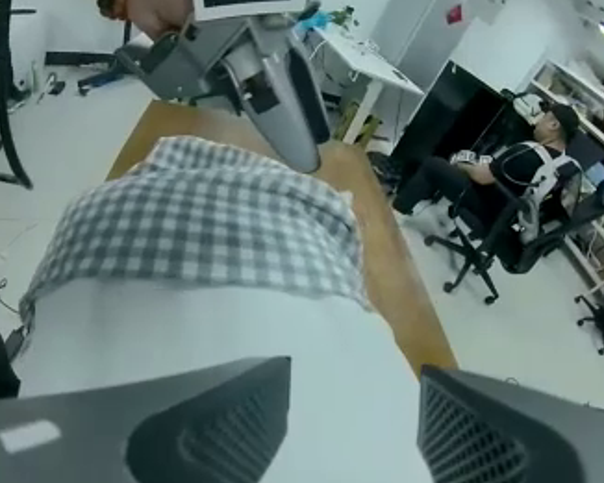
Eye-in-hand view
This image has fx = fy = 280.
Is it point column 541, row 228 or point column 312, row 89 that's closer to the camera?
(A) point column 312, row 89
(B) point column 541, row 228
(A) point column 312, row 89
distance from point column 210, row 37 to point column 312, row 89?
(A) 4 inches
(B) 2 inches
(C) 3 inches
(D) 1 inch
(A) 4 inches
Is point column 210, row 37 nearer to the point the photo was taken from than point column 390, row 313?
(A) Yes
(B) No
(A) Yes
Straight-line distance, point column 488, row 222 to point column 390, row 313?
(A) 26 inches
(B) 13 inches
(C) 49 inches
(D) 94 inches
(C) 49 inches
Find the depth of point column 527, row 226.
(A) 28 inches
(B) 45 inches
(B) 45 inches
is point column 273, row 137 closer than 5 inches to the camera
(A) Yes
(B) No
(B) No
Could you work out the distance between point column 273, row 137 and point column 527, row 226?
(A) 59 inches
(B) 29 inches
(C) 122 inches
(A) 59 inches
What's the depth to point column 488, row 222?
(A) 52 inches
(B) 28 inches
(A) 52 inches
